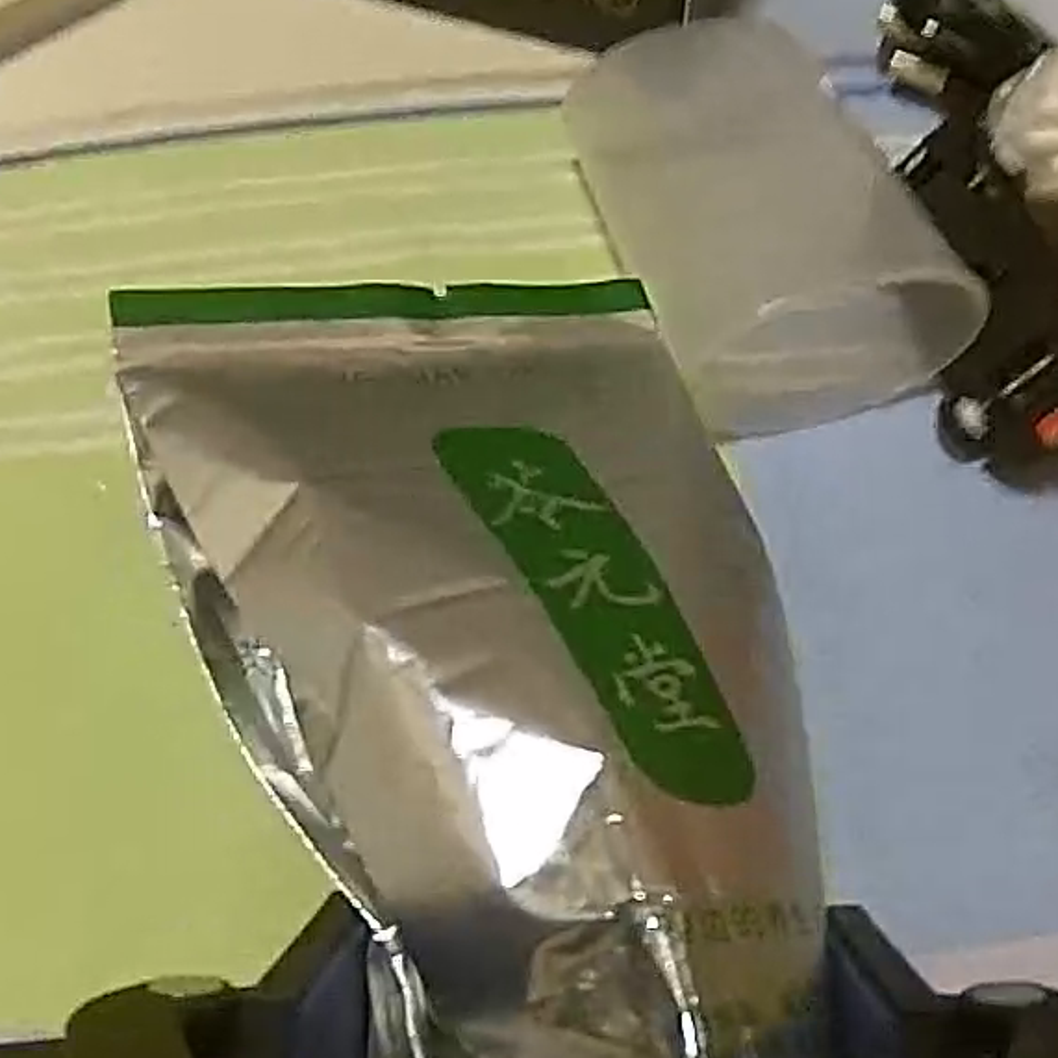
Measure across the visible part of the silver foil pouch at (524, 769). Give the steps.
Real size ≈ 5.6 cm
Endpoints: (302, 830), (793, 696)
Size in pixels = sqrt((793 - 302)^2 + (830 - 696)^2) = 509 px
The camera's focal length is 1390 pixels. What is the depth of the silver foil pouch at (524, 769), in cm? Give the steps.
Distance from the camera = focal length * real size / size in pixels = 1390 * 5.6 / 509 = 15.3 cm
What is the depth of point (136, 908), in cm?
18.8
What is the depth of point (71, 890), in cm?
18.9
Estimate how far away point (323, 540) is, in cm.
14.8
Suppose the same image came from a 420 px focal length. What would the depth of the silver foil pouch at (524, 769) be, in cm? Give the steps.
Distance from the camera = focal length * real size / size in pixels = 420 * 5.6 / 509 = 4.6 cm
